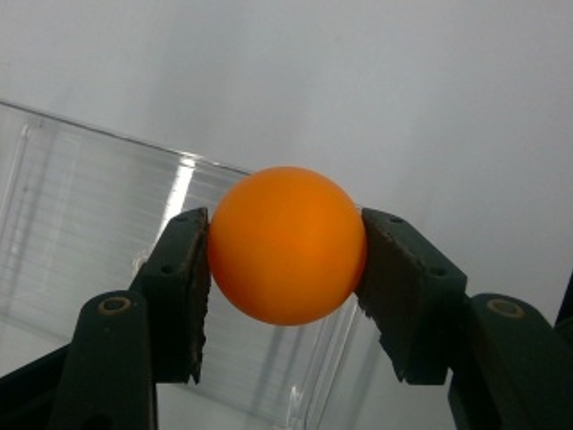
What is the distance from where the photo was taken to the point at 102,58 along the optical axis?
0.864 feet

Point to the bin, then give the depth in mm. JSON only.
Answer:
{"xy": [6, 206], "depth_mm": 271}

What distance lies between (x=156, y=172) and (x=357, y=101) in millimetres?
141

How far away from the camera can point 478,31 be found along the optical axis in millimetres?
243

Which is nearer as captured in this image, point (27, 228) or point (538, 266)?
point (538, 266)

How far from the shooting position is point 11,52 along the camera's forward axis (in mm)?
269

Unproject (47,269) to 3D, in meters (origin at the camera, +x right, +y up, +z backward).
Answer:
(-0.176, -0.040, -0.269)

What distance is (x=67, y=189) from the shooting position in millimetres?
266

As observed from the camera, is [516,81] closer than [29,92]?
Yes

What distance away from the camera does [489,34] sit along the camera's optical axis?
9.55 inches

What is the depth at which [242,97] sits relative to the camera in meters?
0.255

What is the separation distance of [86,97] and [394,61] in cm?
21.1

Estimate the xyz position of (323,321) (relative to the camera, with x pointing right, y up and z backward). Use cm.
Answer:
(2.3, -6.9, -25.4)

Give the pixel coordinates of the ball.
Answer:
(285, 244)

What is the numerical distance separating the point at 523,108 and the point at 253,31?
172 mm

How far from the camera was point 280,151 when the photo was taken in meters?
0.254

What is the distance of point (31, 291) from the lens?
0.271 m

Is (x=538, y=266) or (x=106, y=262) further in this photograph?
(x=106, y=262)

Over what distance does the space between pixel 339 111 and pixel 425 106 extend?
0.052 m
